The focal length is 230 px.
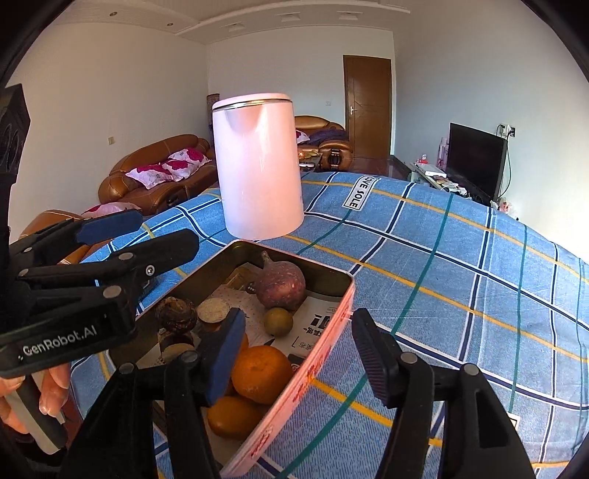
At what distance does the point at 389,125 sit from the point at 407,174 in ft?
4.407

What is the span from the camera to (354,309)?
22.7 cm

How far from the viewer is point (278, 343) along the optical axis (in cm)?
19.9

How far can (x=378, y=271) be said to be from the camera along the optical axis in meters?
0.270

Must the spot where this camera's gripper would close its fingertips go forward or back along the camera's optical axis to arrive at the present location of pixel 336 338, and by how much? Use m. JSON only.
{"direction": "forward", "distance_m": 0.062}

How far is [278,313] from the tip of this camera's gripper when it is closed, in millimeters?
76

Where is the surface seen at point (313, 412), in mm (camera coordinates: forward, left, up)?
(144, -13, -123)

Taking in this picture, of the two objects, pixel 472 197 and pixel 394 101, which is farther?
pixel 394 101

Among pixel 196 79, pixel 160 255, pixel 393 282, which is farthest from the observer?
pixel 196 79

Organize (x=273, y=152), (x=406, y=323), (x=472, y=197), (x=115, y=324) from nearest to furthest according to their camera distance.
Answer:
(x=115, y=324), (x=406, y=323), (x=273, y=152), (x=472, y=197)

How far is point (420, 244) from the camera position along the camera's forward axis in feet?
0.983

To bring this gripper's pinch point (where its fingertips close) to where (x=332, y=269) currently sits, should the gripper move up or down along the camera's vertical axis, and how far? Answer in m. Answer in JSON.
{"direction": "up", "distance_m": 0.021}

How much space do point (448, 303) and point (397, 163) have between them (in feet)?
13.727

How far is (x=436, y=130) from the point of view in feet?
6.613

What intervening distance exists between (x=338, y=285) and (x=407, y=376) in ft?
0.502

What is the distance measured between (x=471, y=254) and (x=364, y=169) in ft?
11.278

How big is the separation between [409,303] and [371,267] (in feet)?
0.229

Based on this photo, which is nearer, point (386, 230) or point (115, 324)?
point (115, 324)

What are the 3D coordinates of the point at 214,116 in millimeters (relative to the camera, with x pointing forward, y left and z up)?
(266, 119, 197)

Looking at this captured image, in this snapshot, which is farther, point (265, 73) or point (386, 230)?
point (265, 73)

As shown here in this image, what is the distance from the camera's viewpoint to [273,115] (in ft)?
0.847

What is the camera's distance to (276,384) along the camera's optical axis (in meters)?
0.135

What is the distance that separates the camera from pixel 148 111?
2186mm

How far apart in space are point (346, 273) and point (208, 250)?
0.737 feet

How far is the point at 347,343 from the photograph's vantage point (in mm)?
195

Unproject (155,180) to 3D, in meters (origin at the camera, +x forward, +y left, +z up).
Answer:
(1.806, 1.377, 0.709)

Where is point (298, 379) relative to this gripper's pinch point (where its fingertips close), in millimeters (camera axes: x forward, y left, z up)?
(3, 0, -46)
